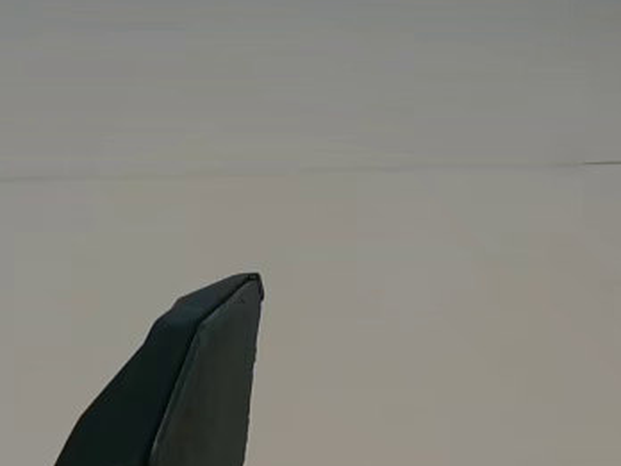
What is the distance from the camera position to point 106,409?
0.09 metres

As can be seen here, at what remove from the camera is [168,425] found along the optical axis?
0.276 ft

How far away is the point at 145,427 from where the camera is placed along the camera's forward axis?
0.270 feet

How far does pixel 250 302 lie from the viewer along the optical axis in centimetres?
12.1

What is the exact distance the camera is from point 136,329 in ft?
1.06
